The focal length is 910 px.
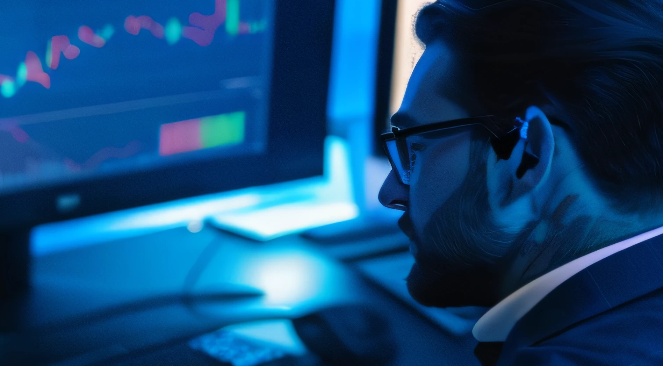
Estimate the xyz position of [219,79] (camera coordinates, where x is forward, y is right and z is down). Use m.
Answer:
(1.33, -0.16, -0.15)

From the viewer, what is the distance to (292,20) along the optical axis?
1.37 metres

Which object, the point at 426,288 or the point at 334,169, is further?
the point at 334,169

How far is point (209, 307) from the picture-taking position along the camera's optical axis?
1294mm

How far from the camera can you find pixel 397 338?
1.21 metres

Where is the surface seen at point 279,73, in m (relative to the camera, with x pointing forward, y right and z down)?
(1.39, -0.08, -0.17)

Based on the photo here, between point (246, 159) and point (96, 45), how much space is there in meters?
0.31

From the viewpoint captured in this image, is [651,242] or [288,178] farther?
[288,178]

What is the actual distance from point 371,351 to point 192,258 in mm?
443

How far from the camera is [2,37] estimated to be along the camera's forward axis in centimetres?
112

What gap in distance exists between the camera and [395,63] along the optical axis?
155 centimetres

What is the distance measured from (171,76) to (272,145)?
0.70 ft

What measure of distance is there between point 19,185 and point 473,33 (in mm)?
658

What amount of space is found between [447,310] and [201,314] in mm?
345

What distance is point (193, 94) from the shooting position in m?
1.31

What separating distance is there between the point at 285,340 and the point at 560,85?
531 millimetres

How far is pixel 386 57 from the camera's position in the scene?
1544mm

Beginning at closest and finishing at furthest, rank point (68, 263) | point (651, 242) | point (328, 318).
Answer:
point (651, 242)
point (328, 318)
point (68, 263)

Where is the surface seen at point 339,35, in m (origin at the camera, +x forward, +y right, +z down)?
(1.88, 0.02, -0.30)

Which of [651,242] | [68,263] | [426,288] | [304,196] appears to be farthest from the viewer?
[304,196]

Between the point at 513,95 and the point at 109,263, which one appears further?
the point at 109,263

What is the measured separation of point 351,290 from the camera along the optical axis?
1.37 meters

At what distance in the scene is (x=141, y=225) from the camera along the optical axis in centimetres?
166
